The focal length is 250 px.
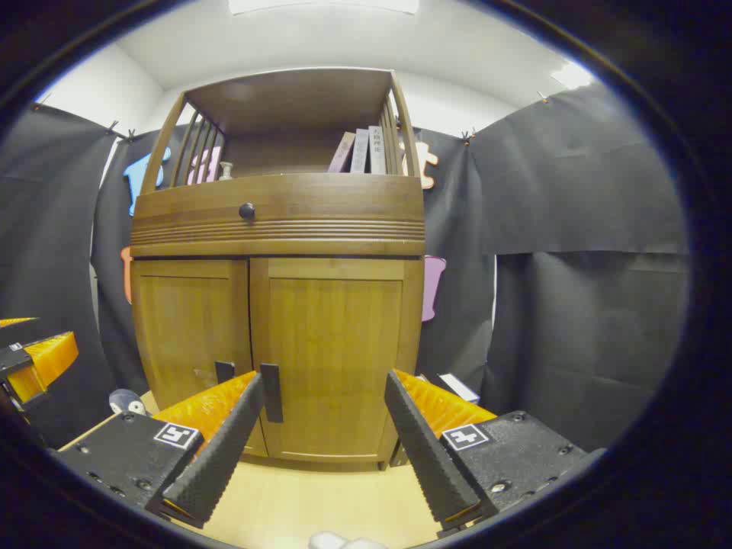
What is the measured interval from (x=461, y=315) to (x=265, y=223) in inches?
38.99

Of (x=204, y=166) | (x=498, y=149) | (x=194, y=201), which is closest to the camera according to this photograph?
(x=194, y=201)

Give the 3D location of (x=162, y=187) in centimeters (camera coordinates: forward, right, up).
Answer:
(67.4, -81.7, 42.5)

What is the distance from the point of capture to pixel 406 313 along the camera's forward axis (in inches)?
15.11

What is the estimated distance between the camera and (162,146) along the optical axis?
0.34 meters

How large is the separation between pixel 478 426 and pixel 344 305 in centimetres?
31.3

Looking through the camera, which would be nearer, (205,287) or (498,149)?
(205,287)

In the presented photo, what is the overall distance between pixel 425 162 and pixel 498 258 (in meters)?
0.61

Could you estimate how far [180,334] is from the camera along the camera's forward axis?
0.34 m

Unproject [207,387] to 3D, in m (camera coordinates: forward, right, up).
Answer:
(0.349, -0.298, -0.254)

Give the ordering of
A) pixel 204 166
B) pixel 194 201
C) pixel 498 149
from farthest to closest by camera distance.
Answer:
1. pixel 498 149
2. pixel 204 166
3. pixel 194 201

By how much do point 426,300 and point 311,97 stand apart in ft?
3.19

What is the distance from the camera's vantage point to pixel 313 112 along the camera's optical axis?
636 mm

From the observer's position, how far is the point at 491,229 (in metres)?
1.01

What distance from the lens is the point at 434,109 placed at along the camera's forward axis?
1087mm

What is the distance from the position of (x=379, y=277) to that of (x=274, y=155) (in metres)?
0.72

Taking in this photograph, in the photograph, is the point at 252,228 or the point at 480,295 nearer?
the point at 252,228

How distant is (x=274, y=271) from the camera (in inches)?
14.16

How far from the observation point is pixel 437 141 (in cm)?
107.2

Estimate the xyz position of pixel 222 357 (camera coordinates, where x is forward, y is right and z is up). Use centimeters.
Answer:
(35.3, -25.1, -16.9)

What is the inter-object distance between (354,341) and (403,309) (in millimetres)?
98

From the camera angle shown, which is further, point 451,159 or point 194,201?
point 451,159

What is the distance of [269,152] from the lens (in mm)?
747
